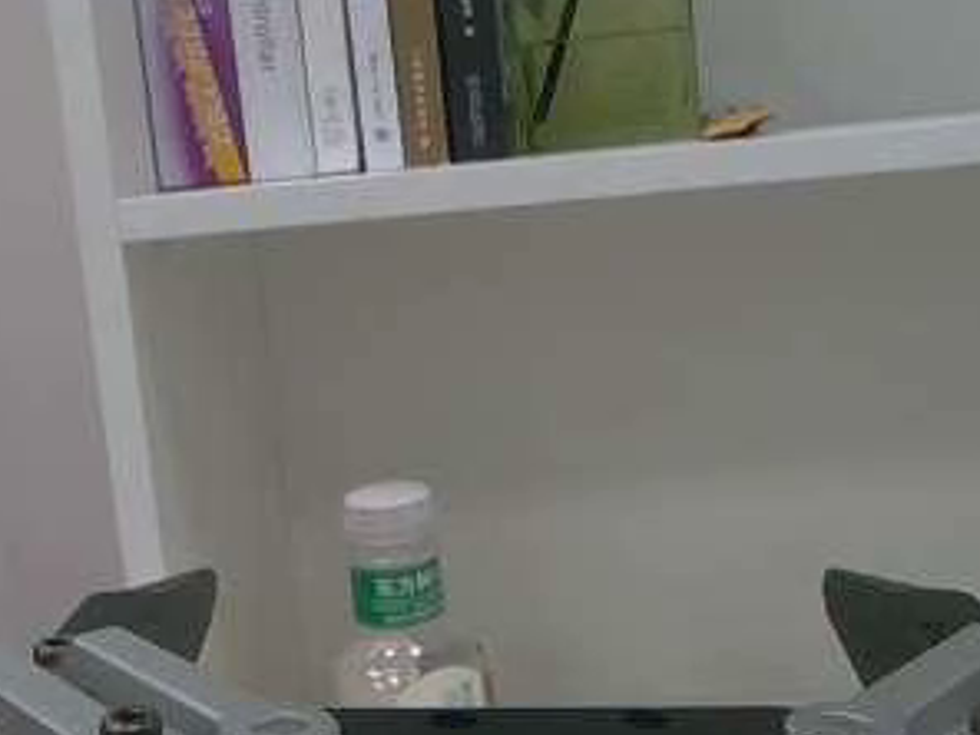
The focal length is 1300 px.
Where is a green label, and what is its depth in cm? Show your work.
Pixel: (395, 594)
Edge pixels: (356, 599), (441, 591)
Size in pixels = √((441 − 356)² + (599 − 591)²) = 85 px
True size ≈ 3.8 cm
Distance from the camera = focal length × true size ÷ size in pixels = 1300 × 3.8 ÷ 85 = 58.1 cm
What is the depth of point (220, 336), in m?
0.687
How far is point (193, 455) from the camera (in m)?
0.621
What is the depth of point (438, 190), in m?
0.529
